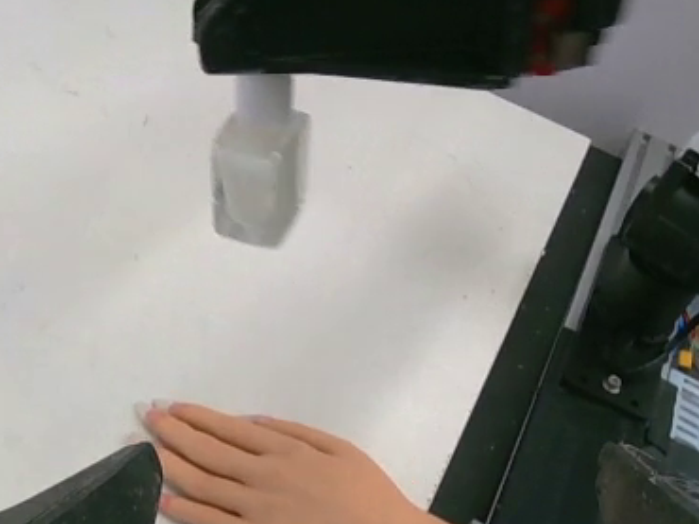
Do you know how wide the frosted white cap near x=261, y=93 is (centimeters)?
Close to 1.5 cm.
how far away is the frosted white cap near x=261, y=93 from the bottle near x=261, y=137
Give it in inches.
roughly 0.5 in
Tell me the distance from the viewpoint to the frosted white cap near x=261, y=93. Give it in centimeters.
Approximately 20.1 cm.
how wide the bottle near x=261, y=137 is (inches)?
Around 1.1 in, I'd say.
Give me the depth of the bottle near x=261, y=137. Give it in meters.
About 0.208 m.
